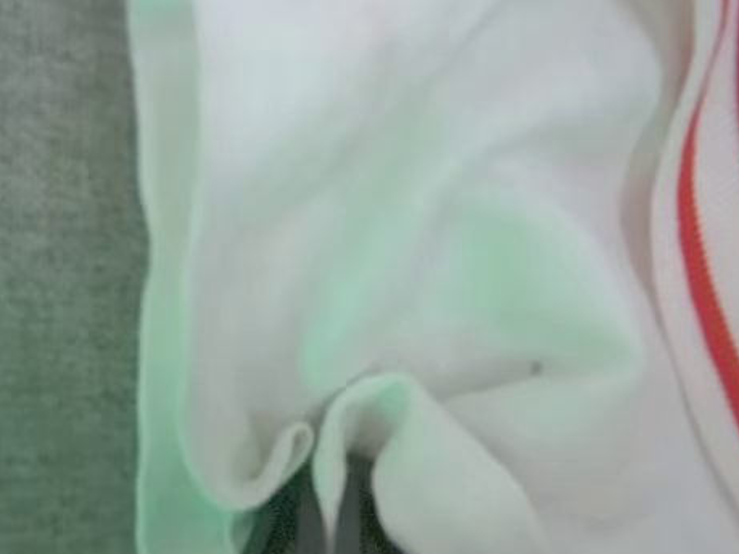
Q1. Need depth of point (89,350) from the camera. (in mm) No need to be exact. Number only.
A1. 83

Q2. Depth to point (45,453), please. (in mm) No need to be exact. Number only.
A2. 80

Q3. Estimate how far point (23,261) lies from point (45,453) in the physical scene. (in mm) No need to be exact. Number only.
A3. 20

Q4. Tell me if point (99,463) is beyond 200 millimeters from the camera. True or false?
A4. false

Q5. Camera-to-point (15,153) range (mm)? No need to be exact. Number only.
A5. 82

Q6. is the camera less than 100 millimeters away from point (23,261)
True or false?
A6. true

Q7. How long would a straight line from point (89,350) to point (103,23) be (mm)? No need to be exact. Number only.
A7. 35

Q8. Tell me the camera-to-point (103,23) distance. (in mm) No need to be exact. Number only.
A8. 87

